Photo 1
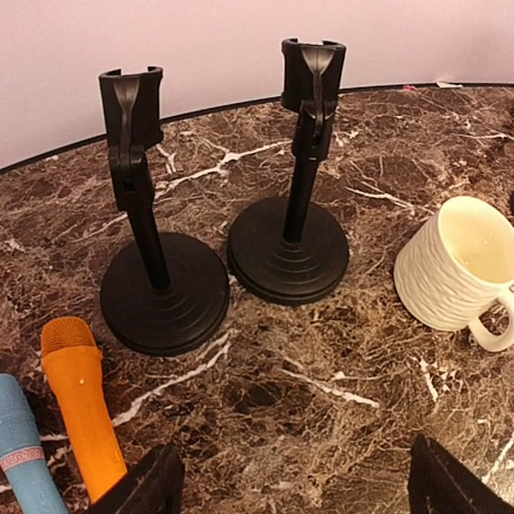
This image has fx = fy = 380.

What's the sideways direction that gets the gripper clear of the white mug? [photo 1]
Left
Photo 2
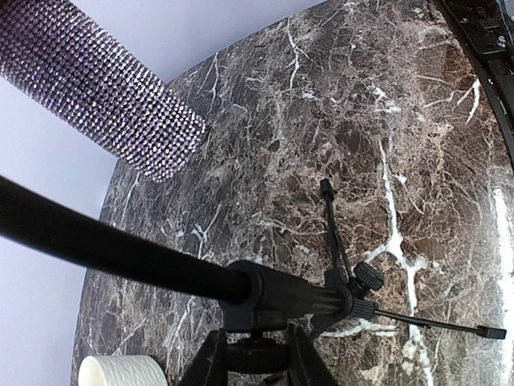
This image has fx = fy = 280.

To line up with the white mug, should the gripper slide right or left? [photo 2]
Left
